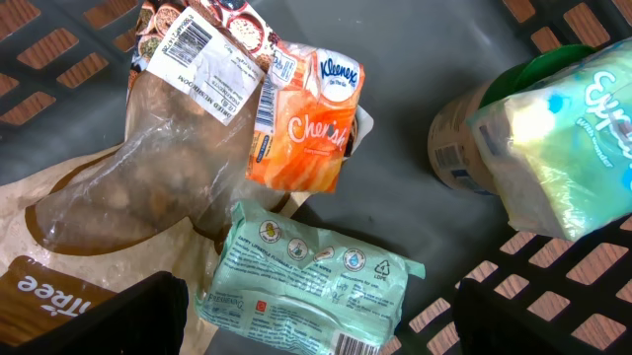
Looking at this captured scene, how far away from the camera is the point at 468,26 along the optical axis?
22.0 centimetres

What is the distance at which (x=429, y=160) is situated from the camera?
216 mm

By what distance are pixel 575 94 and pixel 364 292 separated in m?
0.133

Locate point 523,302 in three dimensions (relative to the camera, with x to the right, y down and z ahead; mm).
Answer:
(101, 61, 156)

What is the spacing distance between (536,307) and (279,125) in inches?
6.00

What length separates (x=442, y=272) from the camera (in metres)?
0.212

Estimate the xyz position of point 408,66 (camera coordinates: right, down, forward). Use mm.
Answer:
(62, -76, 218)

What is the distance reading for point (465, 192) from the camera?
0.714 ft

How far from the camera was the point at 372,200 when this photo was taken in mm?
214

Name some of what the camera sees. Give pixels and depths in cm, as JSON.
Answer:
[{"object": "orange Kleenex pack", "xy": [307, 124], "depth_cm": 16.0}, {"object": "pale pack", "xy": [572, 148], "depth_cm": 10.4}, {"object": "can", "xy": [454, 148], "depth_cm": 17.4}, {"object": "brown bag", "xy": [148, 187], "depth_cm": 17.8}, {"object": "green wipes pack", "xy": [307, 281], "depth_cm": 17.9}]

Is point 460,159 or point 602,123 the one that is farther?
point 460,159

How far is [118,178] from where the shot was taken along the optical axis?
16.4 cm

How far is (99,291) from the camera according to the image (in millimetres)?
159

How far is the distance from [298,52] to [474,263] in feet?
0.543

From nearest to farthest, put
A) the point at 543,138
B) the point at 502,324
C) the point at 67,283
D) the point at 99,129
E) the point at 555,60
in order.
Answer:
the point at 502,324 < the point at 543,138 < the point at 555,60 < the point at 67,283 < the point at 99,129

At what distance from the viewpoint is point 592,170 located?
103 millimetres

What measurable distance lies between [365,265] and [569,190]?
105 mm

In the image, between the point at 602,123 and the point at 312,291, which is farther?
the point at 312,291
